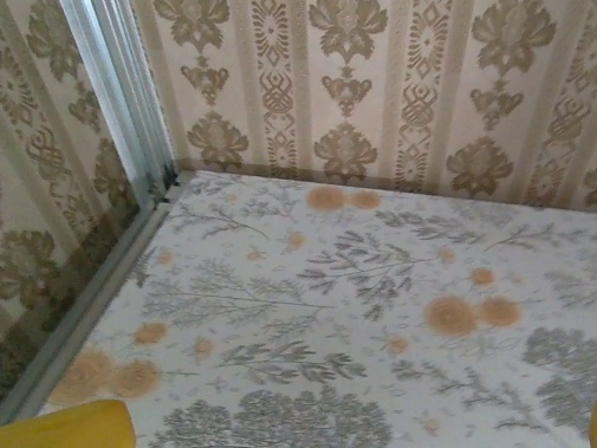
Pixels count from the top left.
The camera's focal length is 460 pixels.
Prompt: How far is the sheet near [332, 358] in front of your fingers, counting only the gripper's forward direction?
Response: 20.5 cm in the pointing direction.

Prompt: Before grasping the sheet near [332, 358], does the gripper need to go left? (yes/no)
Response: Yes.

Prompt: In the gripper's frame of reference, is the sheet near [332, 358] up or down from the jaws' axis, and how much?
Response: Shift 15.1 cm down.

